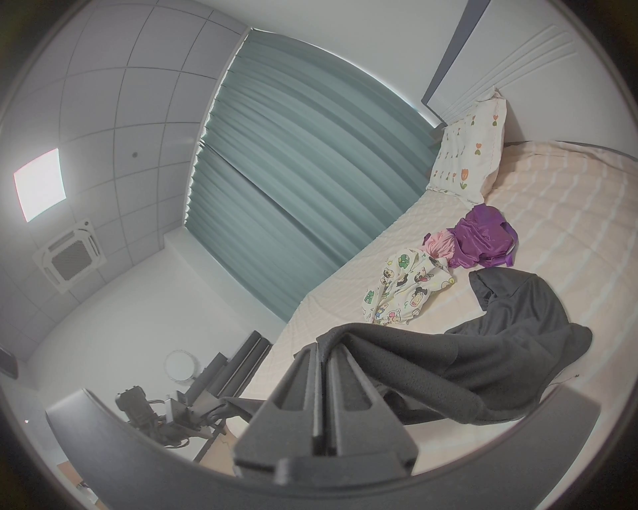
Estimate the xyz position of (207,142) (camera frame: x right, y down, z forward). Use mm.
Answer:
(-1487, -1513, 1803)

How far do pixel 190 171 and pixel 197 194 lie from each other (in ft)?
1.237

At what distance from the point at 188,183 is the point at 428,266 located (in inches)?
127.14

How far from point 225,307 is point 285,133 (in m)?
2.700

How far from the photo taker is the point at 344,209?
166.4 centimetres

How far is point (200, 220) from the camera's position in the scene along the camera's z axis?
2.564 m

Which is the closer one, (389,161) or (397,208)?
(389,161)

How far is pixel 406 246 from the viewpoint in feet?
2.481

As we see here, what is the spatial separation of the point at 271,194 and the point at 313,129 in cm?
84.1

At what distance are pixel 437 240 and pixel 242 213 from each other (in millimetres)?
2242

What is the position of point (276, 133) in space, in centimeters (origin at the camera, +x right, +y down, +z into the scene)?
(-42.2, -124.0, 150.9)

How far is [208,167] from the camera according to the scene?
198.9cm

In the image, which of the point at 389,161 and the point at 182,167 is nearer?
the point at 389,161

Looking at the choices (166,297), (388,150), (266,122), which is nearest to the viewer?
(388,150)

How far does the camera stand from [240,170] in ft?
6.054

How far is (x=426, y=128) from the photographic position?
42.74 inches

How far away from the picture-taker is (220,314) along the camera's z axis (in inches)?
105.48

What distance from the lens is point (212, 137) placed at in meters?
1.744

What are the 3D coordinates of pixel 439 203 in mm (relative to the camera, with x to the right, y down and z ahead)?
(605, -259, 734)

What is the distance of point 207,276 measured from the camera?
2625mm

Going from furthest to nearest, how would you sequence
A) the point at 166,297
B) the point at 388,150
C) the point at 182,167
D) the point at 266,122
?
the point at 166,297 → the point at 182,167 → the point at 266,122 → the point at 388,150

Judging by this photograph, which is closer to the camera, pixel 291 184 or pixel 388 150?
pixel 388 150

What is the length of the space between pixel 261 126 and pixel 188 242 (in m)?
2.439
